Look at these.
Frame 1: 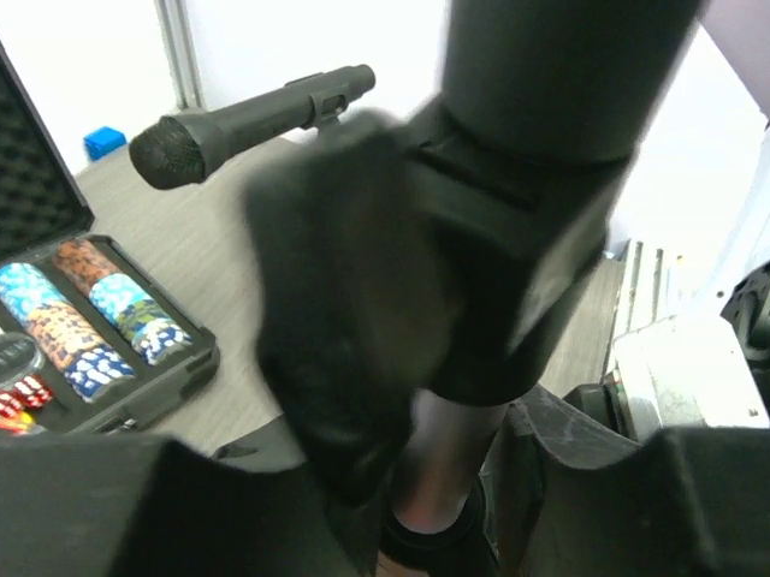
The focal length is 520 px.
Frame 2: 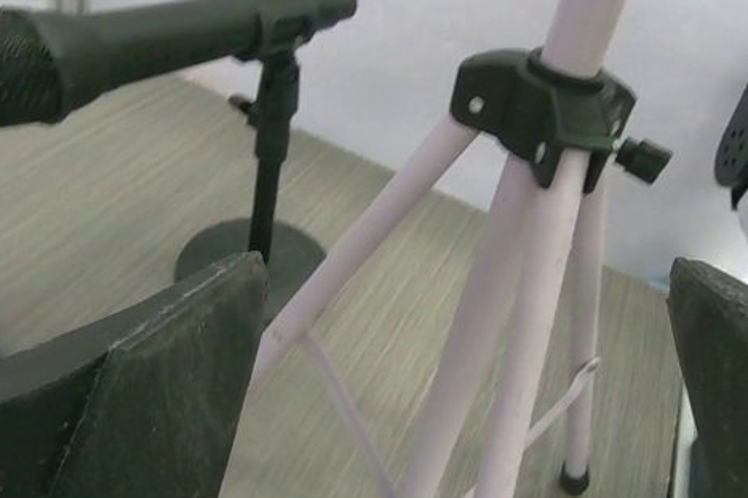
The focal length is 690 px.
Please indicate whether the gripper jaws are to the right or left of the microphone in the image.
right
